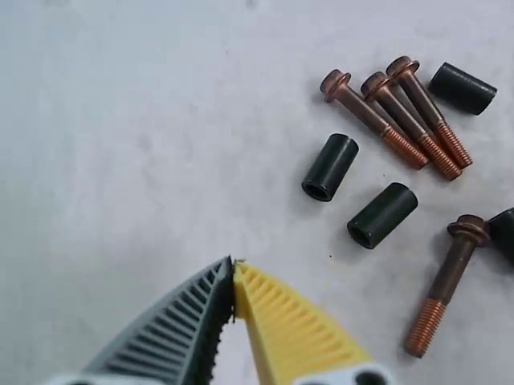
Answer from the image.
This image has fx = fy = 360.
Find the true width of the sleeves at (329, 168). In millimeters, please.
About 17 millimeters
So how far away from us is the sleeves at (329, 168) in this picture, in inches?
About 7.2 inches
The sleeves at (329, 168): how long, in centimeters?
About 3.7 centimeters
